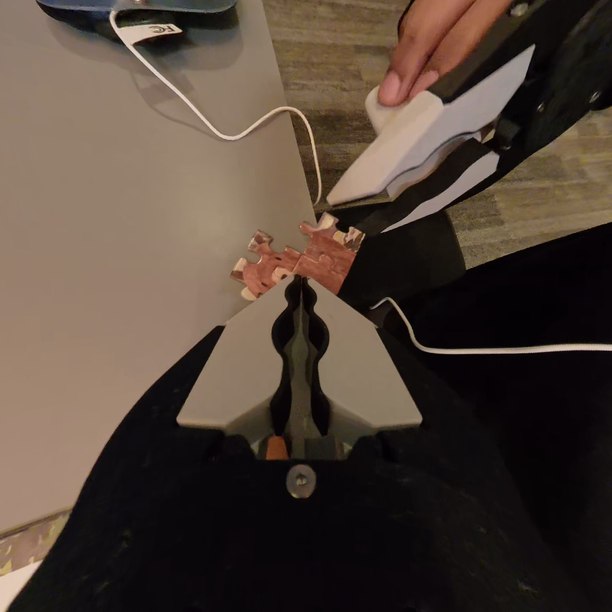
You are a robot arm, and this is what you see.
(1) How much distance separates the camera from the point at x=562, y=170? In millimeters, please.
Solution: Roughly 1350 mm from the viewpoint.
(2) Which is nearer to us in this shot, the point at x=472, y=253 or the point at x=447, y=22?
Solution: The point at x=447, y=22 is in front.
(3) How much depth separates the point at x=111, y=339 from the point at x=588, y=224? In millimeters, please.
Solution: It's 1193 mm farther away.
(4) Work out how far the point at x=280, y=526 is from the camera's viewpoint. In millimeters, please.
Solution: 44 mm.
(5) How far does the point at x=354, y=321 lie from the point of view of this shot? In millimeters, please.
Solution: 100 mm, roughly.
(6) distance from the point at x=562, y=170 to the point at x=111, y=339? In millimeters, please.
Solution: The distance is about 2031 mm.
(7) Find the distance between the point at x=447, y=22 and the point at x=280, y=526. In millimeters, please.
Solution: Approximately 194 mm.
